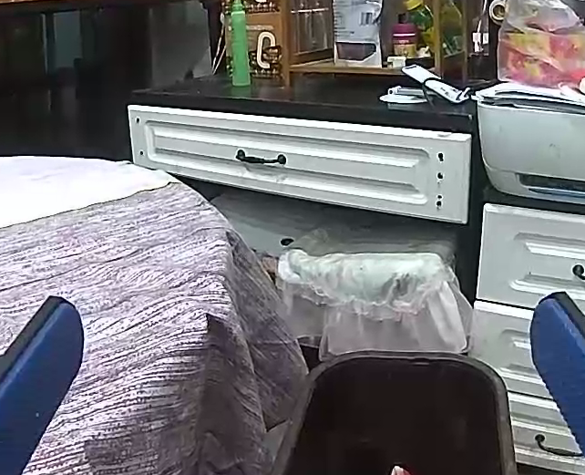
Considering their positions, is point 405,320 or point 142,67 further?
point 142,67

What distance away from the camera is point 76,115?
1854 mm

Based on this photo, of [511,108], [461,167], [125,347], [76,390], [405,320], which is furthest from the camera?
[405,320]

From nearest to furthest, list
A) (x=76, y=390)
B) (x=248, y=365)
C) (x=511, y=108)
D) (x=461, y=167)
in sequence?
(x=76, y=390), (x=248, y=365), (x=511, y=108), (x=461, y=167)

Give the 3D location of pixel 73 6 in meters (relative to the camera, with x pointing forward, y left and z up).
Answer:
(1.201, 0.538, 0.539)

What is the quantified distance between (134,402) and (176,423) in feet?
0.143

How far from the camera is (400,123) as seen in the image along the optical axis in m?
0.885

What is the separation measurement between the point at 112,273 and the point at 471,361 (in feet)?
1.241

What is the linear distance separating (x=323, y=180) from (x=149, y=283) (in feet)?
1.952

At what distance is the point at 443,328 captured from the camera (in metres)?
0.923

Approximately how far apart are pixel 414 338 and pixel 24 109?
5.270 ft

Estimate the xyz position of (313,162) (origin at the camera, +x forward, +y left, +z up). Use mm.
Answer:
(993, -38, 133)

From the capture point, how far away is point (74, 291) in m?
0.431

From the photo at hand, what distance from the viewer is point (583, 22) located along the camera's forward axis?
0.780m

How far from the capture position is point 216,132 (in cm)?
109.6

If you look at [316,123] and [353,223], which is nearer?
[316,123]

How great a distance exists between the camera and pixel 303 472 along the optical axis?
1.744 feet

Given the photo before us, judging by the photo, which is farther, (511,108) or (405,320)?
(405,320)

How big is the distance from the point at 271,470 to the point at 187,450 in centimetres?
12.9

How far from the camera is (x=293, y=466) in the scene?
491 millimetres

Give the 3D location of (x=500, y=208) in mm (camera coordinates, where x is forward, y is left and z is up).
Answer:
(833, -323, 38)

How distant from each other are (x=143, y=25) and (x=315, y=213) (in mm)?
929

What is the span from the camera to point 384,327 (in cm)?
97.9
